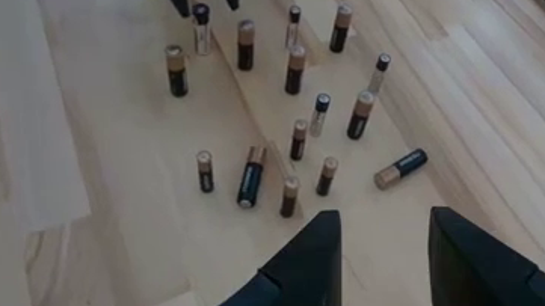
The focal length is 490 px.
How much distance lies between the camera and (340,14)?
1.406 ft

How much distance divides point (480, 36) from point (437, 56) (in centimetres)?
6.5

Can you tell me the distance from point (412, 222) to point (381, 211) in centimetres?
2.6

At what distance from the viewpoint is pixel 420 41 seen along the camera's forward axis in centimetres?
48.3

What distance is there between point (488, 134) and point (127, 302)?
32.1cm

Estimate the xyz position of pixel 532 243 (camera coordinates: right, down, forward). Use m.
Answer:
(0.204, 0.071, 0.365)

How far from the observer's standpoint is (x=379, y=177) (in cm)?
38.2

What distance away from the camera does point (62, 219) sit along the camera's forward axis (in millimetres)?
356

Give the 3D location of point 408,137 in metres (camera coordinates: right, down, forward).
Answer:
(0.118, -0.013, 0.415)

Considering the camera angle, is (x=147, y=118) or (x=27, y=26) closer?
(x=147, y=118)

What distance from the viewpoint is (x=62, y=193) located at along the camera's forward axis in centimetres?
36.7

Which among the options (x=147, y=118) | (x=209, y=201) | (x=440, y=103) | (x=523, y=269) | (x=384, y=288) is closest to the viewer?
(x=523, y=269)

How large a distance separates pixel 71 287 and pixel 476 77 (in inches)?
15.24

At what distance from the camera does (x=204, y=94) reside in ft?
1.40

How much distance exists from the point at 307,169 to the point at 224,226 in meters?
0.08

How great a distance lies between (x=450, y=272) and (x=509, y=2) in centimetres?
54.3

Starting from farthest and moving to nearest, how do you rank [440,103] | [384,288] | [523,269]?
[440,103] > [384,288] > [523,269]

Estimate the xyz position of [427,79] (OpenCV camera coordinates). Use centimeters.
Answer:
(14.9, -7.1, 45.6)

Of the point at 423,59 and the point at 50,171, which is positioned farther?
the point at 423,59

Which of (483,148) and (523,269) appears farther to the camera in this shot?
(483,148)

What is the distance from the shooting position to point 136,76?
0.43m

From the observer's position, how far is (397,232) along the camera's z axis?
365 mm

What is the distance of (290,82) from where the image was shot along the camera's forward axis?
420 millimetres
